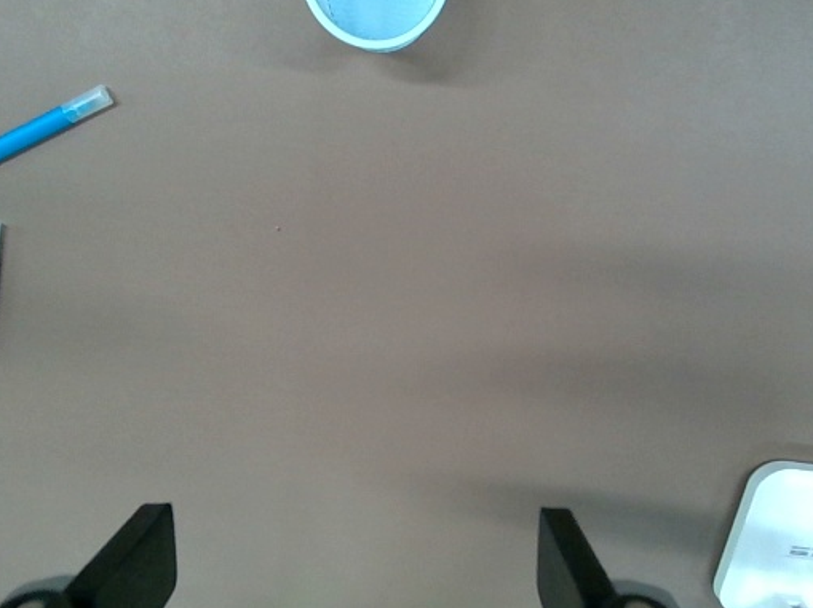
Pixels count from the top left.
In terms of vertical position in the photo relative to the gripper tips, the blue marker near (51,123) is further up.
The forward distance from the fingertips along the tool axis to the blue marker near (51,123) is 33.1 cm.
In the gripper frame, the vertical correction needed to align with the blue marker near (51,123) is 15.7 cm up.
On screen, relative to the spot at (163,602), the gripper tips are higher.
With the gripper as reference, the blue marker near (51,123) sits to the left.
